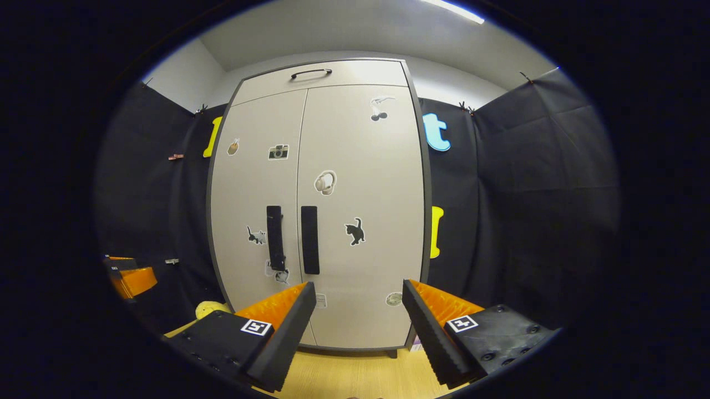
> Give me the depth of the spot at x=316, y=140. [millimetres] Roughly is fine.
Close to 340 millimetres.
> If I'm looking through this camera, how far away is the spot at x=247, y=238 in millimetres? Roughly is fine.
I'd estimate 339 millimetres.
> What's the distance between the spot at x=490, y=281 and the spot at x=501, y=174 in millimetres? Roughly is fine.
The distance is about 636 millimetres.
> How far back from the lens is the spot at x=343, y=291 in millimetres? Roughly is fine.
The spot at x=343, y=291 sits about 328 millimetres away.
